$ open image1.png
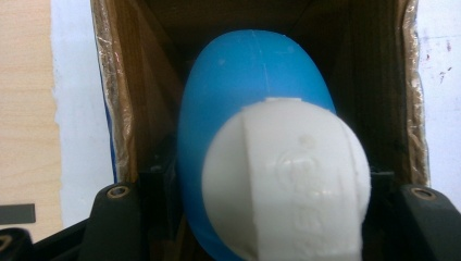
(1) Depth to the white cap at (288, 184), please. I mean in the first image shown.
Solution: approx. 5.4 centimetres
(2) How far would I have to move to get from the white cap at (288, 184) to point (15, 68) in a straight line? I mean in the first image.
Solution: approx. 31.8 centimetres
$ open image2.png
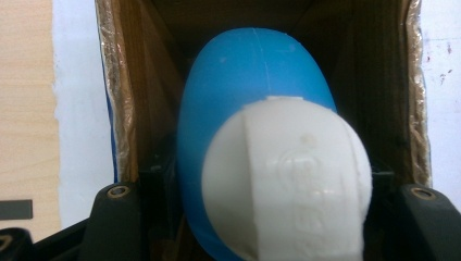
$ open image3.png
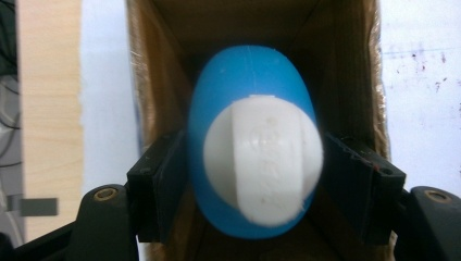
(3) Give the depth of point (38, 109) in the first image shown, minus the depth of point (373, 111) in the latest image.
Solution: 15.5 centimetres
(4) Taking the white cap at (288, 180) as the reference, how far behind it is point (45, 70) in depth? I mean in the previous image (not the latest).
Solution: approx. 19.1 centimetres
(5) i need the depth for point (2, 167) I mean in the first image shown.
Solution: approx. 25.2 centimetres
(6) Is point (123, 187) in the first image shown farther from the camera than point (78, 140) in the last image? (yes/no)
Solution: no
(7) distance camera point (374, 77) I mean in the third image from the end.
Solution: approx. 8.9 centimetres
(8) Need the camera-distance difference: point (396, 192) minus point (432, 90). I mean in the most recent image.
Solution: approx. -18.8 centimetres
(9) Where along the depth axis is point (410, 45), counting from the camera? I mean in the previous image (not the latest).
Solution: approx. 7.4 centimetres
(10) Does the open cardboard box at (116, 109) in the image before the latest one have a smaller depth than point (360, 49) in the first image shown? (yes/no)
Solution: yes
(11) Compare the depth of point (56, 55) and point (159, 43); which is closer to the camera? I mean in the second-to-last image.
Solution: point (159, 43)
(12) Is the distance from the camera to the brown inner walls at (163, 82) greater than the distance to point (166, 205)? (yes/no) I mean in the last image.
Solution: yes
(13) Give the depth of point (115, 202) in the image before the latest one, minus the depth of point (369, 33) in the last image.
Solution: -3.0 centimetres
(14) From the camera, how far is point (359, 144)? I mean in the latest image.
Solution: approx. 8.3 centimetres
